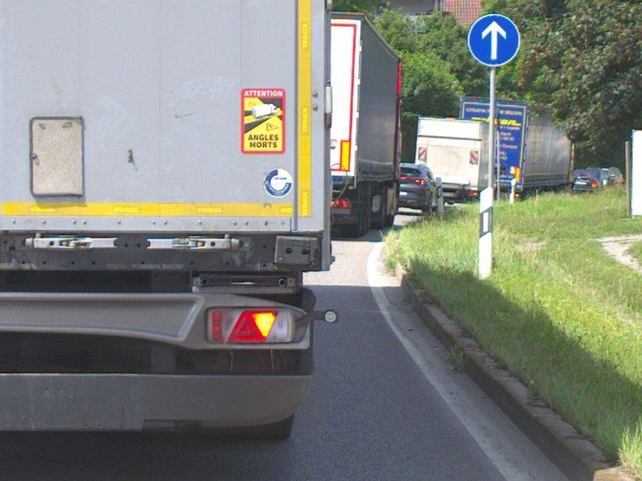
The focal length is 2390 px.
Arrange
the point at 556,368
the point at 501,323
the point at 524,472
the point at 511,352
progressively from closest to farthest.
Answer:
the point at 524,472
the point at 556,368
the point at 511,352
the point at 501,323

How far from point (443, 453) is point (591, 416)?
0.74m

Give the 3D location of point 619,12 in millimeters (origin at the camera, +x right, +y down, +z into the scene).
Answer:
(6670, -5092, 53920)

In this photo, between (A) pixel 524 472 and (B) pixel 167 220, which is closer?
(B) pixel 167 220

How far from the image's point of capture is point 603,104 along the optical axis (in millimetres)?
56703

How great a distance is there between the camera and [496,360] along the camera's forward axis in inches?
612

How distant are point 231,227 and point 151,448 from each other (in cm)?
276

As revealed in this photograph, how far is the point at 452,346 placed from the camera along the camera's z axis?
18.3 meters

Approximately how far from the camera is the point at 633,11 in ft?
173

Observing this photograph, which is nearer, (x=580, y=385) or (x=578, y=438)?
(x=578, y=438)

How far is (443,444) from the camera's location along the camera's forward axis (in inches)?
475

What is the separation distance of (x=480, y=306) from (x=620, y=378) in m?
5.81

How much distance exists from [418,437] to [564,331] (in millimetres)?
4458

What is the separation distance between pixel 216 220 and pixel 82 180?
61 centimetres

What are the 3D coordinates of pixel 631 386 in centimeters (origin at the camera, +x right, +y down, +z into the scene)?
(169, 79, 1315)

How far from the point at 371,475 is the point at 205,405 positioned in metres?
1.92

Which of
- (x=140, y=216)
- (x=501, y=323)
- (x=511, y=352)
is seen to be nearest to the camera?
(x=140, y=216)

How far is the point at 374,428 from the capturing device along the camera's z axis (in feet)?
41.9

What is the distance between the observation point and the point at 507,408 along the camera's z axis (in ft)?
45.9

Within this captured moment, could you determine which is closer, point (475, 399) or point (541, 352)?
point (475, 399)

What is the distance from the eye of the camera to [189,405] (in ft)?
30.4

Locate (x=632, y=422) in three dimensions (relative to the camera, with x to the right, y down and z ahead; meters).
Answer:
(1.39, 0.81, 10.81)

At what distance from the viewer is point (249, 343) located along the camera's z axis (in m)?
9.27
